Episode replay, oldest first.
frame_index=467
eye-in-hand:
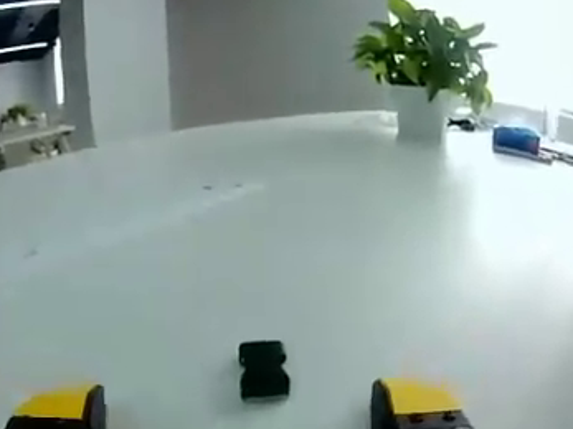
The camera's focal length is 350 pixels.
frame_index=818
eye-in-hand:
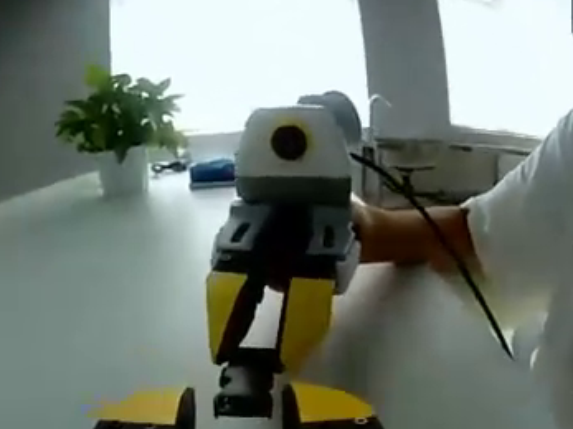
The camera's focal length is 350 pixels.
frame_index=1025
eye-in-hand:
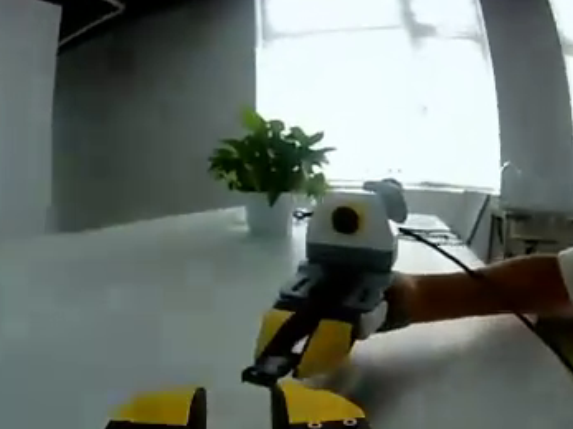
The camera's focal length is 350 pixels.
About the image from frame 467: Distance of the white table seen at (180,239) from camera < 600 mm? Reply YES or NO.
YES
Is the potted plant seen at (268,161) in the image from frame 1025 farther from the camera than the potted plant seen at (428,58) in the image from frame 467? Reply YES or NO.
YES
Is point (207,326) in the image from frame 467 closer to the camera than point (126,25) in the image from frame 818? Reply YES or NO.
YES
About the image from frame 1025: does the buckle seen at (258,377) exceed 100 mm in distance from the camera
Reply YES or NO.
YES
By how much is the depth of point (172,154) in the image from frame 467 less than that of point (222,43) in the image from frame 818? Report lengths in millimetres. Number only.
1612
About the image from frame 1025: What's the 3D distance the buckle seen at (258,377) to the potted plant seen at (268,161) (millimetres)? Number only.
845
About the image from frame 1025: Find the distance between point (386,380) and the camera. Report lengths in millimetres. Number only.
285
